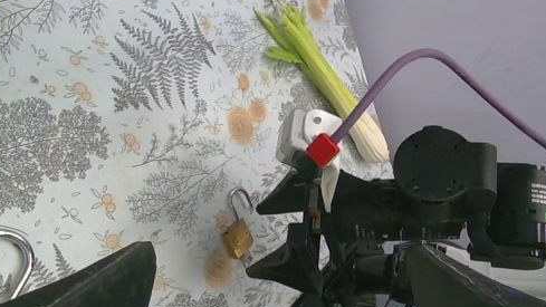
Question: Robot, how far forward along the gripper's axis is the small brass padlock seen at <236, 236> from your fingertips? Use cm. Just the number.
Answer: 19.8

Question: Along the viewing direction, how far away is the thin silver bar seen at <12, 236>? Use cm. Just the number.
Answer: 31.1

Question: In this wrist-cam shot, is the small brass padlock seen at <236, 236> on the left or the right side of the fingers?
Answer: left

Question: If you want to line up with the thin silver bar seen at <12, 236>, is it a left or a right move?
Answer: left

